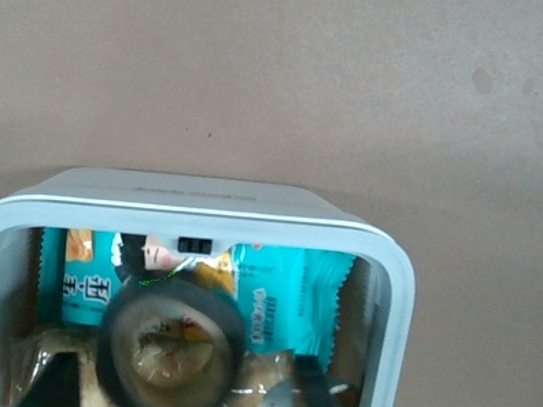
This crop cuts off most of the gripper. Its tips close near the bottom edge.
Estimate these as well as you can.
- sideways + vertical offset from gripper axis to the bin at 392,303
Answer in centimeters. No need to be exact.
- Go 7 centimeters right and 3 centimeters up.
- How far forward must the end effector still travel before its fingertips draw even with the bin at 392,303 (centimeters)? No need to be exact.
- I'd say 1 centimeter.
